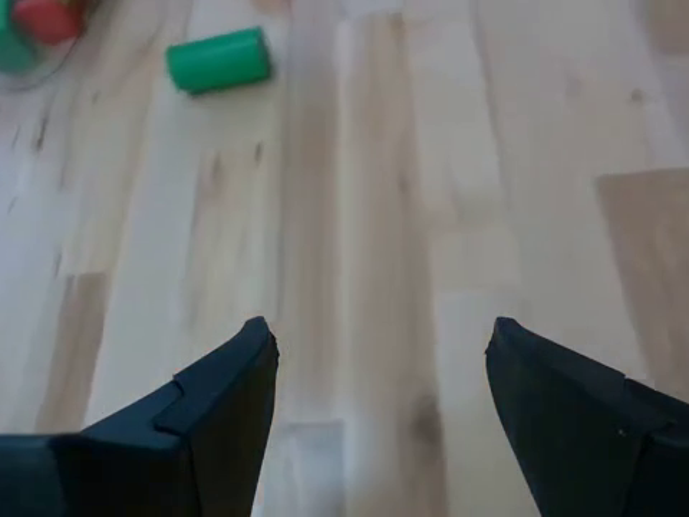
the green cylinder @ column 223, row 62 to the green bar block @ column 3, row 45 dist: 0.179 metres
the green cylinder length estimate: 0.063 metres
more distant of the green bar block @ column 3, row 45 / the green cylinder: the green bar block
